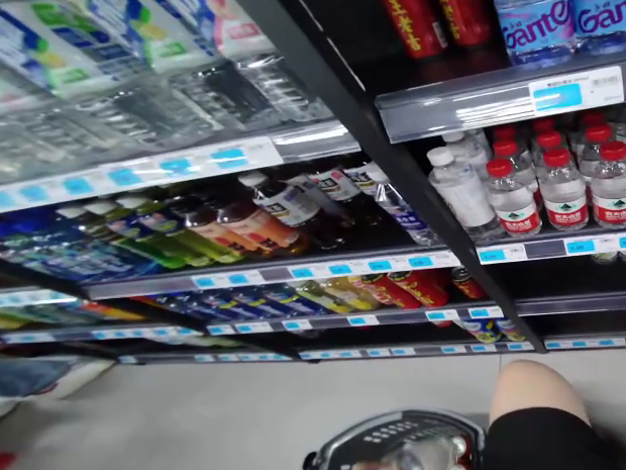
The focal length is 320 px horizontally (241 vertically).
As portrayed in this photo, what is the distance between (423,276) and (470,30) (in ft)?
1.975

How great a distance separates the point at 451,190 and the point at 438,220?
0.063 meters

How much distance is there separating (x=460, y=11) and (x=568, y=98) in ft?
0.901

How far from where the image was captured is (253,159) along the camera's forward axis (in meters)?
0.447

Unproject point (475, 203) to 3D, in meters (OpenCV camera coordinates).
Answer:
(0.185, -0.054, 0.393)

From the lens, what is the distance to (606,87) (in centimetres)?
18.7

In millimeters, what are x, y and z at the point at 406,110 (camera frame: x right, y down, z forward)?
(74, -158, 311)

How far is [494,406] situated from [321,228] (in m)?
0.500

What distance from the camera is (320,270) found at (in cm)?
68.6

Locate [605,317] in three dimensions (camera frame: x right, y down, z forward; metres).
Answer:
(0.764, 0.347, 0.703)

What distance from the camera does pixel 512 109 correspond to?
24.8 centimetres

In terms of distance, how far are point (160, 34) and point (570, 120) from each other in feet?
1.653

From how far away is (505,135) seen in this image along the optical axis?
1.370ft

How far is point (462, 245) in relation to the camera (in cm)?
46.6

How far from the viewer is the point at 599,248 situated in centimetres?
35.5

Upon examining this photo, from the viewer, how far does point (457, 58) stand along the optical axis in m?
0.415

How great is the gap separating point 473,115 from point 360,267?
428 mm

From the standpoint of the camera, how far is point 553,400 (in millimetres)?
488
